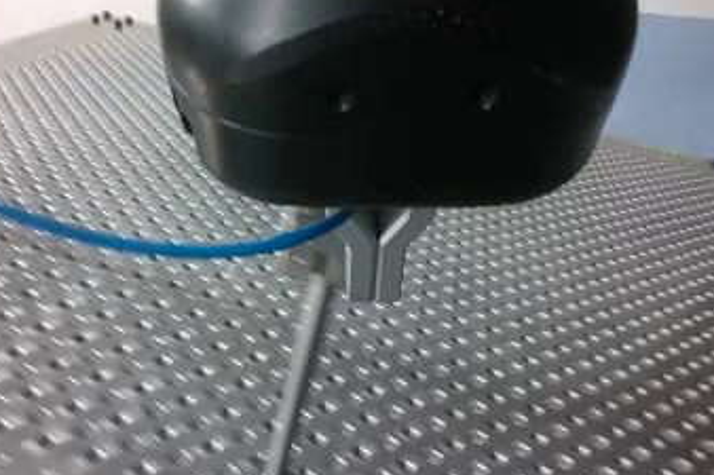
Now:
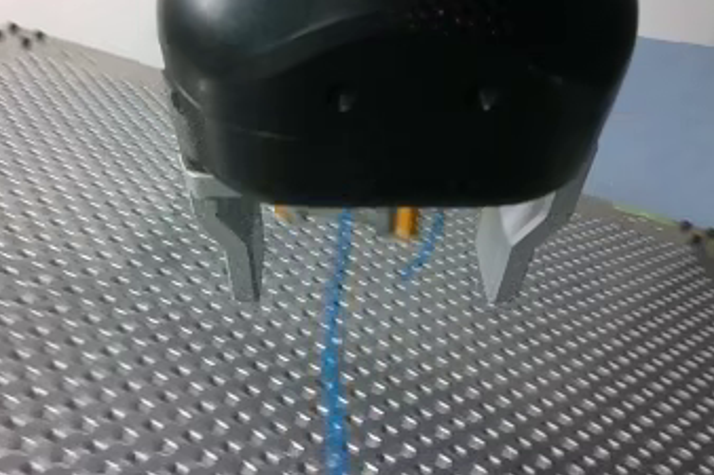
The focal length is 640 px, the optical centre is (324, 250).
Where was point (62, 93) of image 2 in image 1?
[148, 60]
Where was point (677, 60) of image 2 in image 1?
[708, 33]
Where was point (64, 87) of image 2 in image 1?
[149, 55]
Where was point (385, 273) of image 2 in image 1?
hidden
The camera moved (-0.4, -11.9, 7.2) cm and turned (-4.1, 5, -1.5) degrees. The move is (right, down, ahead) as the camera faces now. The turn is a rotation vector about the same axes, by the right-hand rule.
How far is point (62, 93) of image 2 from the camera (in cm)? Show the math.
In image 1: (148, 60)
Lens distortion: small
With the camera's turn undone = (148, 60) rotated by (4.1, -5, 1.5) degrees = (87, -3)
Parallax in y = -3 - 93 = -96 px
Pixels from centre = -3 - 250 = -253 px
Depth = (focal length * move down - pixels from centre * move ahead) / parallax = (640 * (-11.9) - (-253) * 7.2) / (-96) = (-7616 - (-1821.6)) / (-96) = -5794.4 / (-96) = 60.4 cm
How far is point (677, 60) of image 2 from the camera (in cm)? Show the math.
In image 1: (708, 33)
Lens distortion: small
With the camera's turn undone = (708, 33) rotated by (4.1, -5, 1.5) degrees = (650, 2)
Parallax in y = 2 - 60 = -58 px
Pixels from centre = 2 - 250 = -248 px
Depth = (focal length * move down - pixels from centre * move ahead) / parallax = (640 * (-11.9) - (-248) * 7.2) / (-58) = (-7616 - (-1785.6)) / (-58) = -5830.4 / (-58) = 100.5 cm
